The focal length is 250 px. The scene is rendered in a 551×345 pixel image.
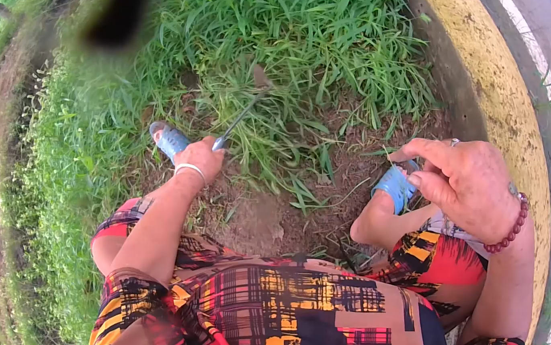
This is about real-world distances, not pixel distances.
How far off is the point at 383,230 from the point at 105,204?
3.194 ft

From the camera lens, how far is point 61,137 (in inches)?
45.76

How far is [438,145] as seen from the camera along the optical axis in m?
0.185

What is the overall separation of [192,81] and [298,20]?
415mm

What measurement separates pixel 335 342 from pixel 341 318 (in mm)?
26

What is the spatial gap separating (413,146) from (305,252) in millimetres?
488

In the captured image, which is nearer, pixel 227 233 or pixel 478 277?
pixel 478 277

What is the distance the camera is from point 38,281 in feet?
6.488

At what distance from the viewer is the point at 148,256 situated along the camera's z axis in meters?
0.276

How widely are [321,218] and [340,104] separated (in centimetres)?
32.1

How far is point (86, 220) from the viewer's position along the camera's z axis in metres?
0.913

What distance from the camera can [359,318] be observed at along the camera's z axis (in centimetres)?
19.8

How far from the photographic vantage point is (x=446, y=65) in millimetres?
497

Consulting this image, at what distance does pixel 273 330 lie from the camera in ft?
0.593

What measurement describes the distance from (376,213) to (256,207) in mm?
333

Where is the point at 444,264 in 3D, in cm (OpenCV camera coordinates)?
(21.0, 10.7, 23.7)

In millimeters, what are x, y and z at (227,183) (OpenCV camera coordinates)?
(-141, 31, 723)

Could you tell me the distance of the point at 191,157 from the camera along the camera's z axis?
0.428m

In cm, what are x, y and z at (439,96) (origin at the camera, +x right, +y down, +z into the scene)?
(46.8, -22.4, 57.3)
